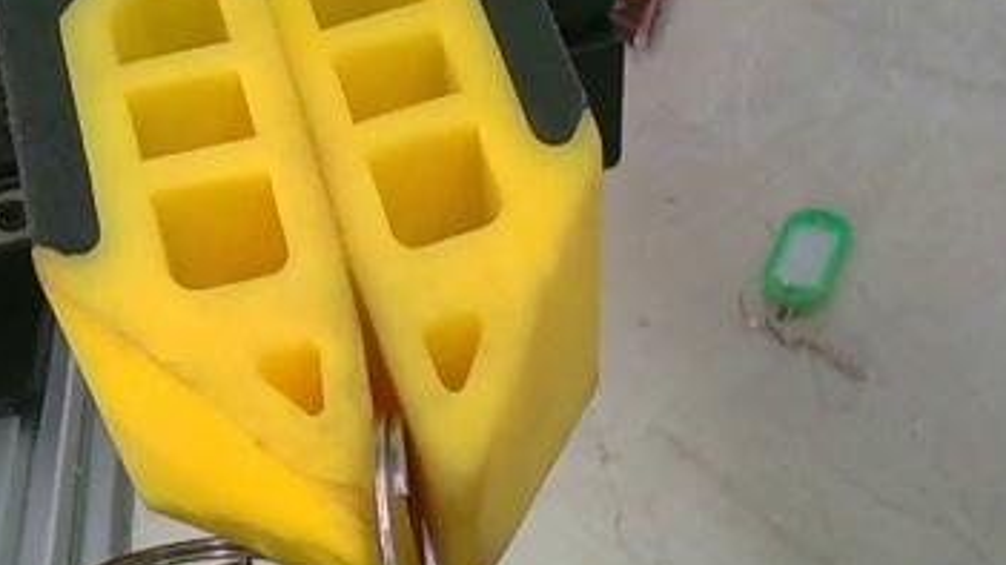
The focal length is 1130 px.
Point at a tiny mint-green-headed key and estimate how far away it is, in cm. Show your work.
Pixel: (809, 250)
Opposite edges: (771, 250), (838, 275)
Span in pixels = sqrt((838 - 771)^2 + (275 - 250)^2) = 72 px
Actual span: about 2.3 cm
Distance from the camera = focal length * actual span / span in pixels = 1130 * 2.3 / 72 = 36.1 cm
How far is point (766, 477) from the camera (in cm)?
32.7
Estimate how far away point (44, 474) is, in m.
0.38
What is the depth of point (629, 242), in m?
0.41
